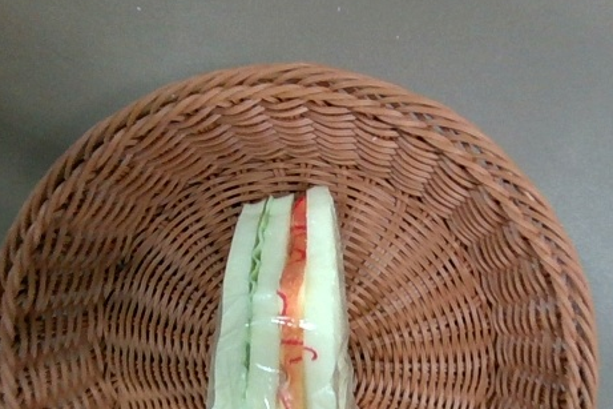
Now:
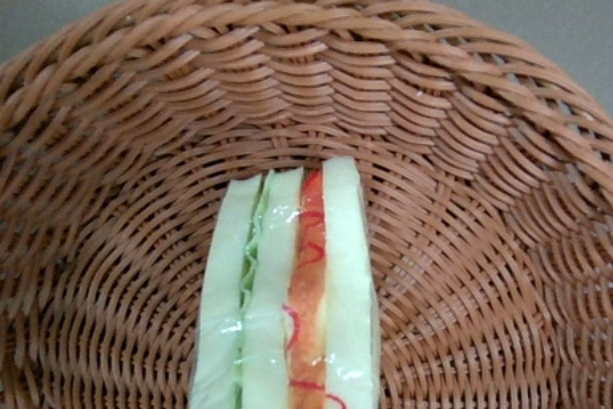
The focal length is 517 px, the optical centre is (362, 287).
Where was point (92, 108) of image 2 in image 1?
[147, 154]
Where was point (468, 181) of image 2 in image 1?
[419, 197]
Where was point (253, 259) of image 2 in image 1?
[257, 260]
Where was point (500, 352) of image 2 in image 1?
[447, 325]
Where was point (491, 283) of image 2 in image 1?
[438, 273]
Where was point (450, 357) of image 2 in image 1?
[408, 329]
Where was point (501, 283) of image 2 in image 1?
[446, 273]
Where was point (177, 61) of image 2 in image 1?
[206, 122]
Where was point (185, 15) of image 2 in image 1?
[212, 94]
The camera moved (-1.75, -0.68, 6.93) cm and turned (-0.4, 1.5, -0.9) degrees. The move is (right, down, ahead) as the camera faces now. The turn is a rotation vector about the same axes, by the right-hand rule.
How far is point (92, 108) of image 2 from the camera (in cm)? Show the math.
Match in image 1: (147, 154)
Lens distortion: small
Without the rotation = (147, 154) rotated by (0.4, -1.5, 0.9) degrees = (133, 145)
Shift in x = 133 - 92 = 41 px
Pixels from centre = 133 - 362 = -229 px
Depth = (focal length · move right - pixels from centre · move ahead) / shift = (517 · (-1.75) - (-229) · 6.93) / 41 = (-904.75 - (-1586.97)) / 41 = 682.22 / 41 = 16.6 cm
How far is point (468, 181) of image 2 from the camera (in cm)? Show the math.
Match in image 1: (419, 197)
Lens distortion: small
Without the rotation = (419, 197) rotated by (0.4, -1.5, 0.9) degrees = (407, 194)
Shift in x = 407 - 468 = -61 px
Pixels from centre = 407 - 362 = 45 px
Depth = (focal length · move right - pixels from centre · move ahead) / shift = (517 · (-1.75) - 45 · 6.93) / (-61) = (-904.75 - 311.85) / (-61) = -1216.6 / (-61) = 19.9 cm
